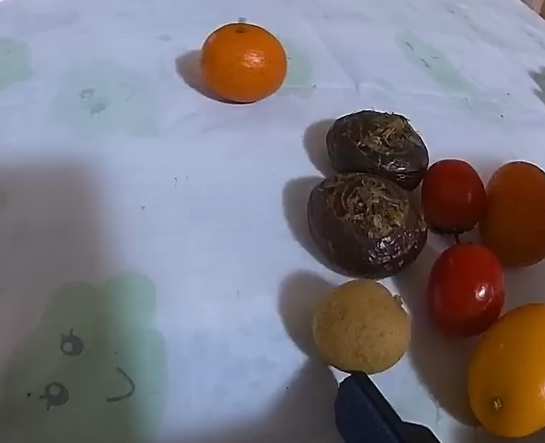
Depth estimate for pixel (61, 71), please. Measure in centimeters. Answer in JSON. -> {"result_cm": 19.4}
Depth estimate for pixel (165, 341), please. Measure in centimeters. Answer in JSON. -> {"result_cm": 11.6}
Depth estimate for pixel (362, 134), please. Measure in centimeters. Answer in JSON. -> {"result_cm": 16.5}
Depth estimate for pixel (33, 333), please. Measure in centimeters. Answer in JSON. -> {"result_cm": 10.8}
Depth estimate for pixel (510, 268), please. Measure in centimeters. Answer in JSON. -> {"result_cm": 16.5}
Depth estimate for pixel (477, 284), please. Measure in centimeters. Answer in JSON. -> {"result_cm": 12.8}
